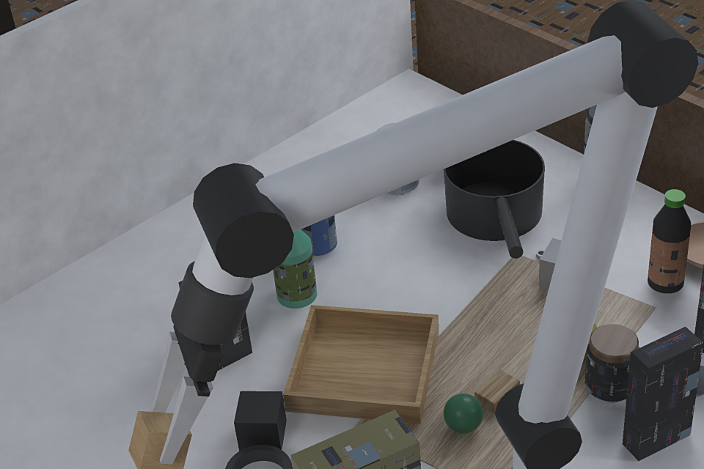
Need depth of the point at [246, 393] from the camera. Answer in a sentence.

Its depth is about 1.84 m.

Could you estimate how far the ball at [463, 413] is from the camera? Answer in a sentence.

It's 1.80 m away.

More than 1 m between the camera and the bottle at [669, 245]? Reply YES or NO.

YES

